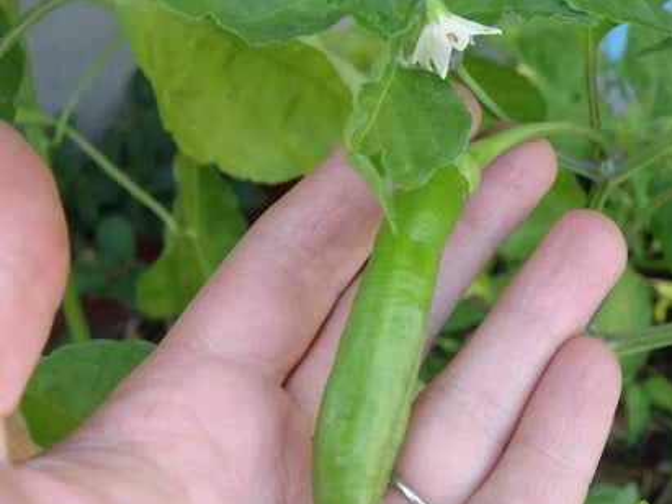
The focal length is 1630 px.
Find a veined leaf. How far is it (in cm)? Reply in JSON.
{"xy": [237, 94], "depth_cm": 39.8}
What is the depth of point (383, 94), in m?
0.315
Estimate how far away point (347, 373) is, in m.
0.350
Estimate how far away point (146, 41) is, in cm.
39.2
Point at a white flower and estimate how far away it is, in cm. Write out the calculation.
Location: (447, 41)
Endpoints: (411, 61), (492, 27)
Span in pixels = sqrt((492 - 411)**2 + (61 - 27)**2) = 88 px
Physical span ~ 1.8 cm
Distance = focal length * physical span / span in pixels = 1630 * 1.8 / 88 = 33.3 cm
